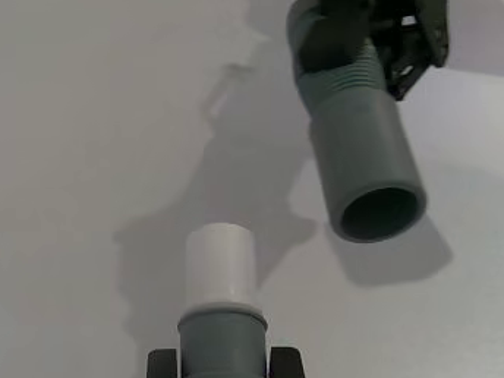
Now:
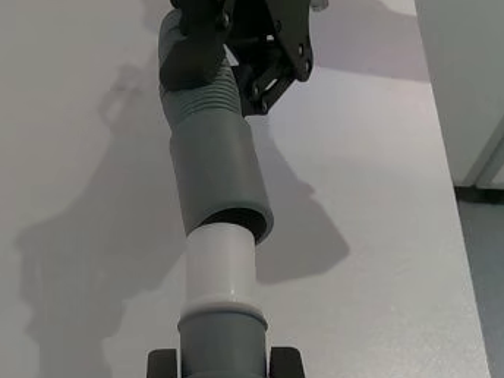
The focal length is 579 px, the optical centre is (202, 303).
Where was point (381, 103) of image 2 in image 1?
[496, 105]
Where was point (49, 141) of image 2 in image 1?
[154, 135]
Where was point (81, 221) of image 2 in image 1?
[182, 215]
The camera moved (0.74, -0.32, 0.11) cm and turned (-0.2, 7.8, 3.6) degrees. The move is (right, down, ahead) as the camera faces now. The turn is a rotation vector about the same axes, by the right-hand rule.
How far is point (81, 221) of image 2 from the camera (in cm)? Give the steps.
Match in image 1: (182, 215)
Lens distortion: small
Corrected for the turn = (182, 215) rotated by (0.2, -7.8, -3.6) degrees = (97, 216)
Disparity in x = 97 − 81 = 16 px
Pixels from centre = 97 − 202 = -105 px
Depth = (focal length × move right − pixels from centre × move ahead) ÷ disparity = (579 × 0.74 − (-105) × 0.11) ÷ 16 = (428.46 − (-11.55)) ÷ 16 = 440.01 ÷ 16 = 27.5 cm
